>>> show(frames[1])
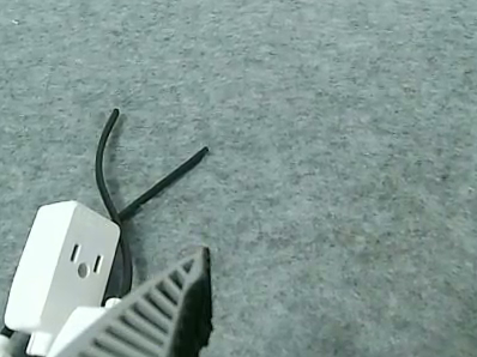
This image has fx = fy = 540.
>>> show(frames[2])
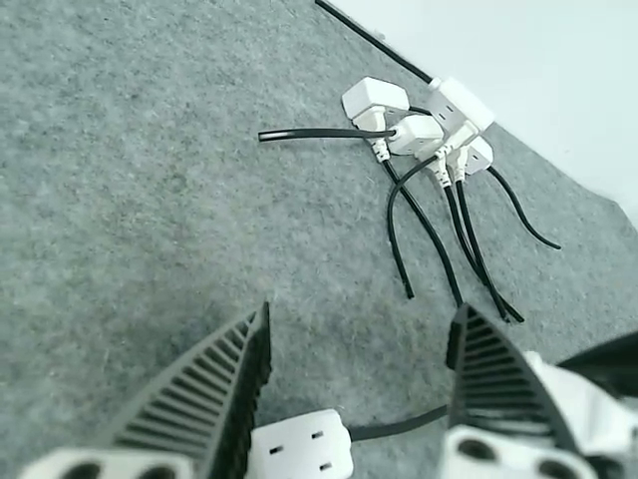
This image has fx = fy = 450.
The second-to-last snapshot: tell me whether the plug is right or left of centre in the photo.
left

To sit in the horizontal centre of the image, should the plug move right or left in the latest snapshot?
left

